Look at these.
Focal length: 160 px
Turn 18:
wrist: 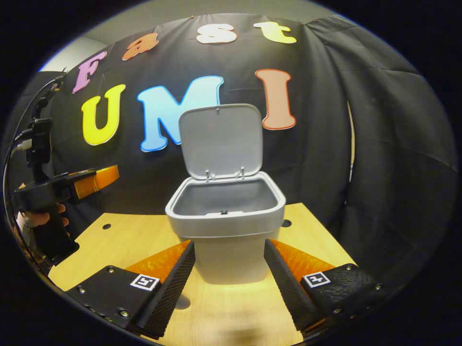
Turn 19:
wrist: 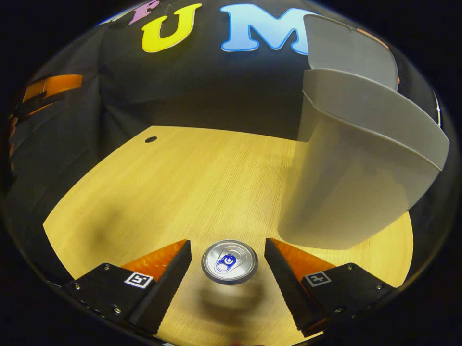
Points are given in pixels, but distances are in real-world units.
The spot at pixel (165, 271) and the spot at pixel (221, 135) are fifty-five centimetres apart.
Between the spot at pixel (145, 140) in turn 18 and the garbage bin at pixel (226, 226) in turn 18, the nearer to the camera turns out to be the garbage bin at pixel (226, 226) in turn 18.
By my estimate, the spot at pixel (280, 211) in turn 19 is thirty centimetres from the camera.
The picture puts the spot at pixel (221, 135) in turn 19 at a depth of fifty-seven centimetres.
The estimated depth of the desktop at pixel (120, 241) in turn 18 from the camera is forty-six centimetres.
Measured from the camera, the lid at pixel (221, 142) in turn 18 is thirty-six centimetres away.
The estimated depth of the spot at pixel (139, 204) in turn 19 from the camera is thirty-three centimetres.
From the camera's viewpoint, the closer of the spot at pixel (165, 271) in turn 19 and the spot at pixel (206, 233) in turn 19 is the spot at pixel (165, 271) in turn 19.
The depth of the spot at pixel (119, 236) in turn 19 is twenty-five centimetres.
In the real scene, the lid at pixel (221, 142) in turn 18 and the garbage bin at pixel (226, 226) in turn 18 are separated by twenty-two centimetres, point to point.
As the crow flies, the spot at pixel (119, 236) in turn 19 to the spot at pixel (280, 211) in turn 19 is thirty-seven centimetres.
